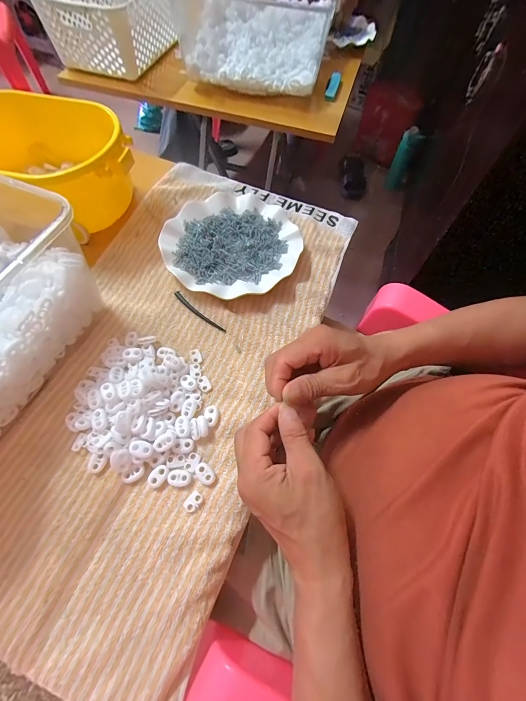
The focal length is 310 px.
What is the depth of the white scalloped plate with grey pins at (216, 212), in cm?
42.6
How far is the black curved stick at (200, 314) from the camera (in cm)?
39.0
